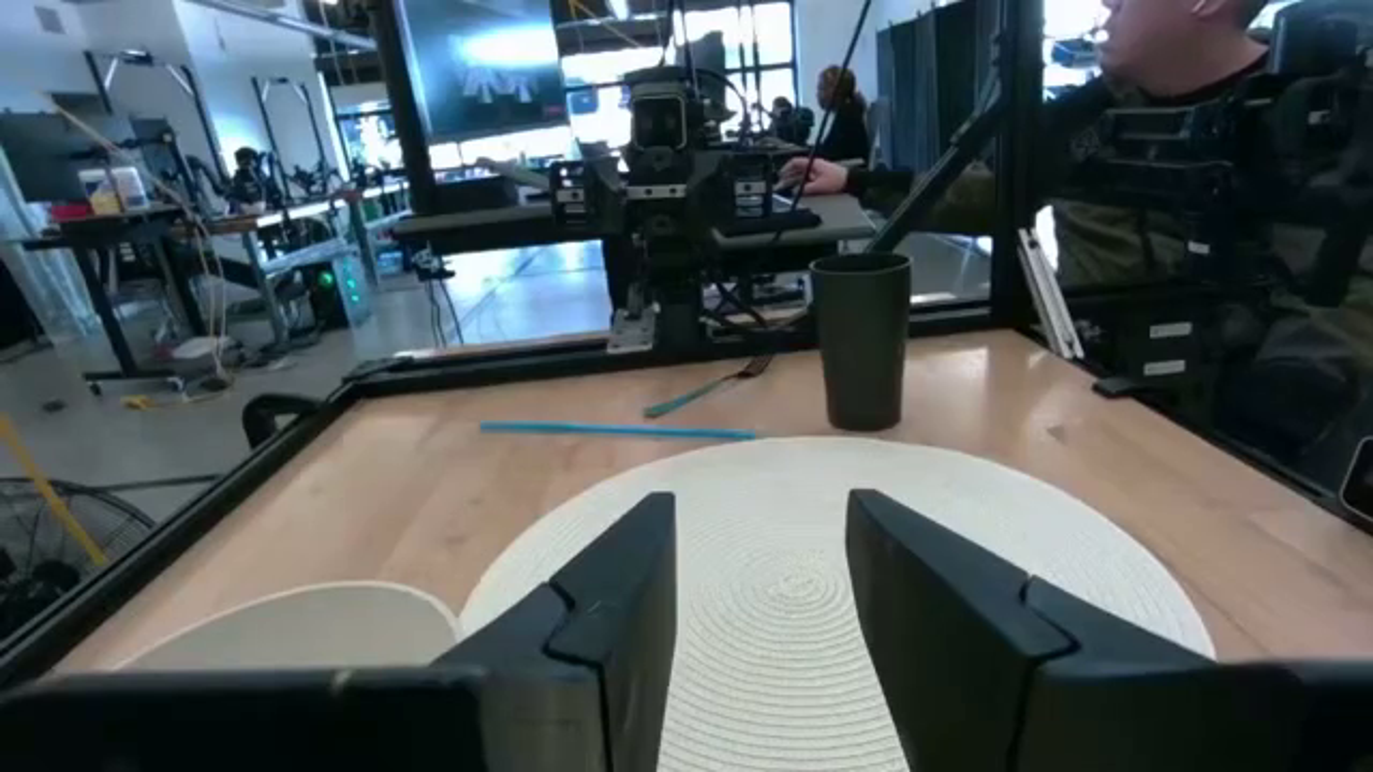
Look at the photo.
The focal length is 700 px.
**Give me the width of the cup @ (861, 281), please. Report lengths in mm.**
64 mm.

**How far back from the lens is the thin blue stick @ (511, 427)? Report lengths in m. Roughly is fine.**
0.64 m.

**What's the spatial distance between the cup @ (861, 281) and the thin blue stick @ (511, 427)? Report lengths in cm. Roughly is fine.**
34 cm.

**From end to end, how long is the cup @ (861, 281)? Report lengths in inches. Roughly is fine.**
6 in.

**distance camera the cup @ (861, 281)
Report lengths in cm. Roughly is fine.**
50 cm.

